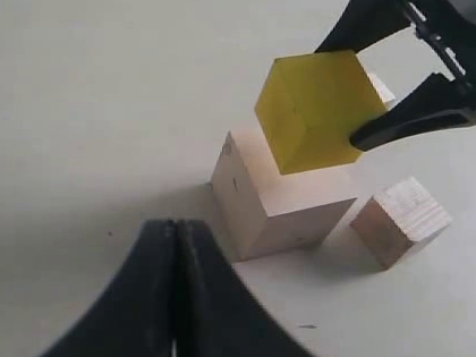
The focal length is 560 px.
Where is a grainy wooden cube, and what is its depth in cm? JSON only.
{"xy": [275, 212], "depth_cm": 40.6}
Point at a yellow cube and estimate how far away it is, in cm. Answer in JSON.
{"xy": [319, 95], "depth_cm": 35.9}
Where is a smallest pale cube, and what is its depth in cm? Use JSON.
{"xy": [401, 218], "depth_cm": 45.7}
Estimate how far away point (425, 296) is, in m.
0.468
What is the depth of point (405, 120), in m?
0.331
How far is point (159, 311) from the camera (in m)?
0.081
